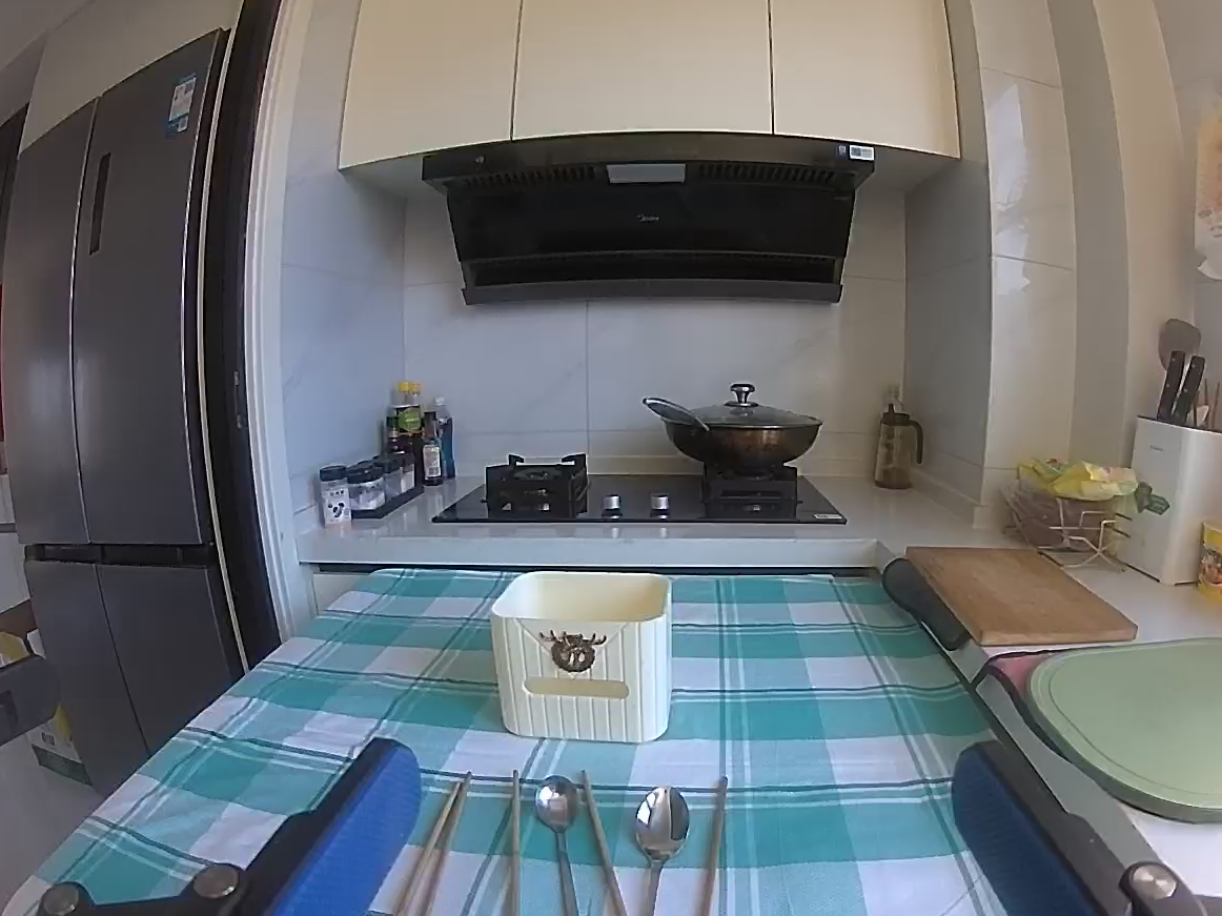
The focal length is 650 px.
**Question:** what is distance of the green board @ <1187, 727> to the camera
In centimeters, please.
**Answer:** approximately 42.3 cm

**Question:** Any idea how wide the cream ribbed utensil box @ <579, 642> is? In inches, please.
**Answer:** approximately 6.3 in

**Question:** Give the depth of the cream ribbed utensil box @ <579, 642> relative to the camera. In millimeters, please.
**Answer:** approximately 558 mm

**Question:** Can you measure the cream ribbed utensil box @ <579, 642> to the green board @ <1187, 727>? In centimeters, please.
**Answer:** approximately 55.5 cm

